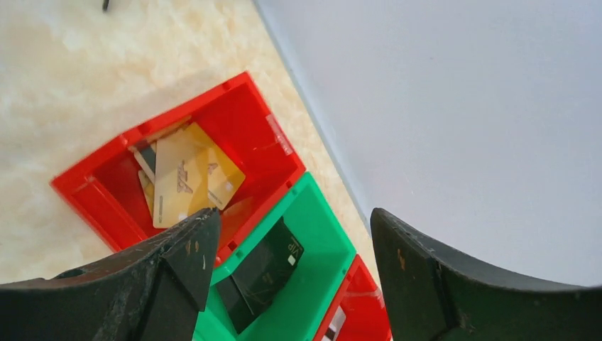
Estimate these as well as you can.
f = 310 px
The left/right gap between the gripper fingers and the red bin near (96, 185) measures 5.7 inches left.
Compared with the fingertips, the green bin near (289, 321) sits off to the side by 0.3 inches left.
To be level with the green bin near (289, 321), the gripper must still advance 0.2 inches.
